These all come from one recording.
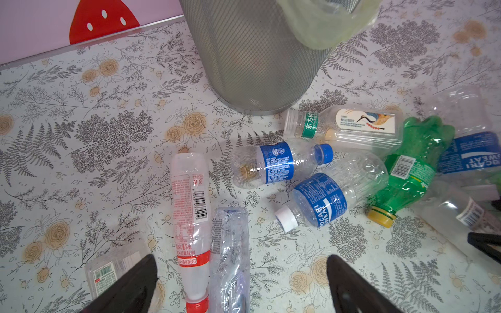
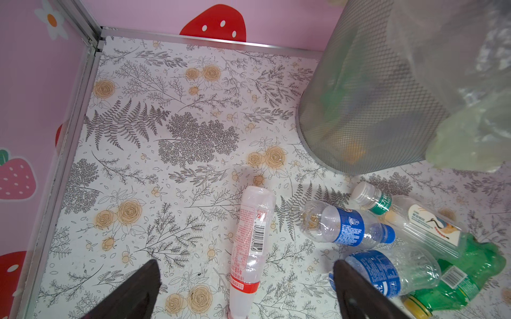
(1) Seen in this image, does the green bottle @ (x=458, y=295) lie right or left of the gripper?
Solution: Right.
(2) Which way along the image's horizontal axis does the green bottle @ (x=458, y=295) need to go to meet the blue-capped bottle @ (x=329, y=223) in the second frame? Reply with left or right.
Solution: Left.
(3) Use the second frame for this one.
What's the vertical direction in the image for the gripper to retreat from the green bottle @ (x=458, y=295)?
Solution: Up.
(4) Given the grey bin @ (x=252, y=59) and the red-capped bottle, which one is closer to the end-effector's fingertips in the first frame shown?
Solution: The red-capped bottle.
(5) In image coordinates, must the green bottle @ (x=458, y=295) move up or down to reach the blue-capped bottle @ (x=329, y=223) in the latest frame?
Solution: Up.
